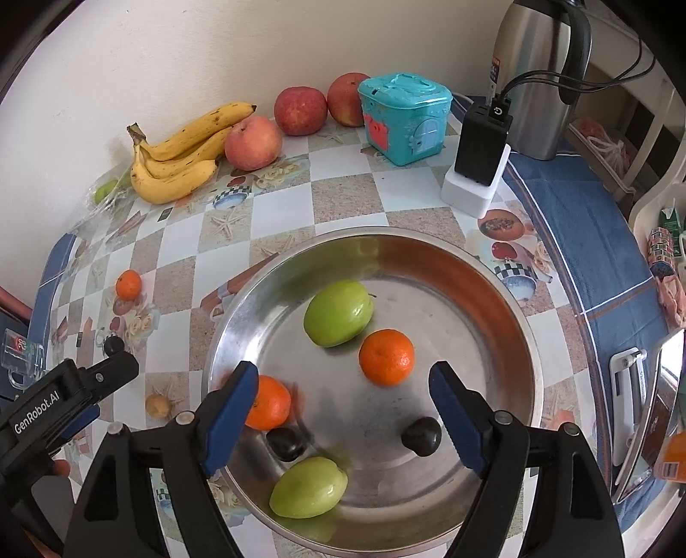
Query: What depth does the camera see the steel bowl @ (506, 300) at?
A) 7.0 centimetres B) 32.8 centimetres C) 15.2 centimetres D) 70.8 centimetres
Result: C) 15.2 centimetres
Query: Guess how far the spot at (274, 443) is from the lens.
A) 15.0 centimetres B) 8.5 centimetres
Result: A) 15.0 centimetres
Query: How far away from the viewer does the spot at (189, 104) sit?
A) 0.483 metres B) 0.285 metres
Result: B) 0.285 metres
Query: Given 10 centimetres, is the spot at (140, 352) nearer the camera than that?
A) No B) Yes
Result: A) No
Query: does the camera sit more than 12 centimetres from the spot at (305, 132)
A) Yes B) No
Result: A) Yes
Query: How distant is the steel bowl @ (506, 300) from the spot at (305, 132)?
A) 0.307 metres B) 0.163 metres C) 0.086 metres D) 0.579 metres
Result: A) 0.307 metres
